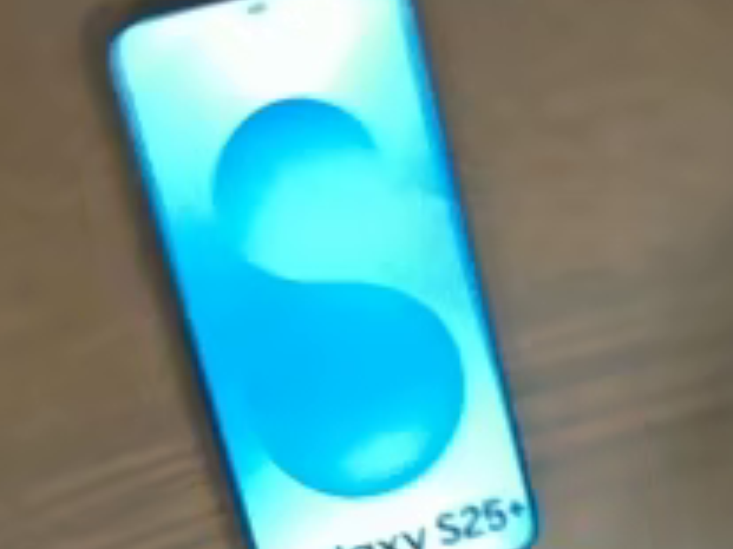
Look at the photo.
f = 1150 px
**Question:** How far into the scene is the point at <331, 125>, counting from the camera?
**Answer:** About 29.3 centimeters

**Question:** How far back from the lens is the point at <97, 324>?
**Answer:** About 29.5 centimeters

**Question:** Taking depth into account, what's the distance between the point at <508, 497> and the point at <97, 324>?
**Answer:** About 11.6 centimeters

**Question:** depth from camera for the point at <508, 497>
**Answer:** About 30.4 centimeters

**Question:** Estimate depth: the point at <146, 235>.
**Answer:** About 29.6 centimeters

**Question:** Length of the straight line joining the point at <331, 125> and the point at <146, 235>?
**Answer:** About 5.4 centimeters

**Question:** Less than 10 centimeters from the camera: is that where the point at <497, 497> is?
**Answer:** Nope

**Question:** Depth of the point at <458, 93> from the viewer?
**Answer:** About 30.6 centimeters

